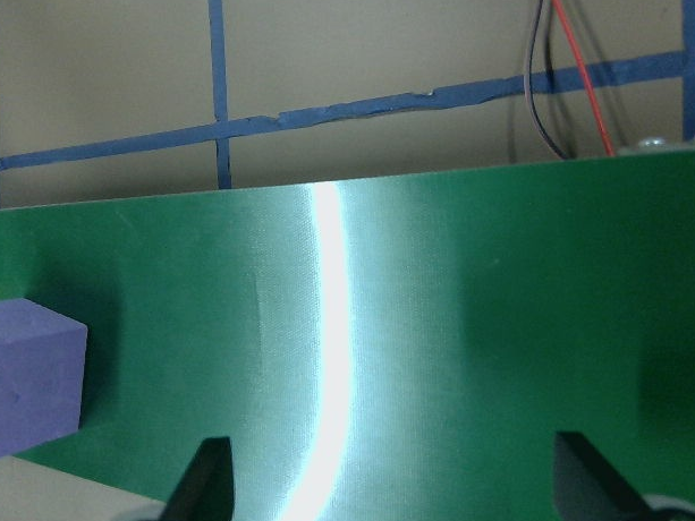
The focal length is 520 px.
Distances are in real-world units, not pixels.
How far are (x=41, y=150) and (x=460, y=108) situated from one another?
32.5cm

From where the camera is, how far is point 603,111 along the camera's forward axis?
0.217m

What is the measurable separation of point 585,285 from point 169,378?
0.192 m

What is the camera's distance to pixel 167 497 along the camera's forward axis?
25.8cm

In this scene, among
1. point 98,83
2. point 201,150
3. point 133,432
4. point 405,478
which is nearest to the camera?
point 405,478

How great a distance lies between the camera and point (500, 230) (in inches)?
6.90

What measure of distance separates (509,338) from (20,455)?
0.303 metres

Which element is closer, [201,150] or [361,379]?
[361,379]

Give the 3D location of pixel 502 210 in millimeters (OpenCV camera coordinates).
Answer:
(52, -17, 174)

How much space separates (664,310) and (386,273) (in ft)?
0.298

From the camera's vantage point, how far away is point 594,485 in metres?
0.120

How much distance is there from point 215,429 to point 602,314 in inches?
6.79

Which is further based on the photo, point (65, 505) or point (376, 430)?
point (65, 505)

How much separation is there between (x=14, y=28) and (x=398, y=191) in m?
0.380

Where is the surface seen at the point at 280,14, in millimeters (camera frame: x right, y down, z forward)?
(-37, -136, 288)

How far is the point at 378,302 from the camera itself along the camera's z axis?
0.655 feet

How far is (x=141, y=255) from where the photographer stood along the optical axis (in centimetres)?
25.9

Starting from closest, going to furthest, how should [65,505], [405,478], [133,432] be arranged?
[405,478] < [133,432] < [65,505]

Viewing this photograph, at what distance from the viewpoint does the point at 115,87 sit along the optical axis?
1.166 ft

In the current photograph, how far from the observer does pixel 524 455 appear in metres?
0.178

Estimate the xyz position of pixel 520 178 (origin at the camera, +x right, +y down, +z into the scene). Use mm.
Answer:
(57, -27, 170)

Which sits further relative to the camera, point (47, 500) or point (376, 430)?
point (47, 500)

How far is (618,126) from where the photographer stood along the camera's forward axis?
21.5cm
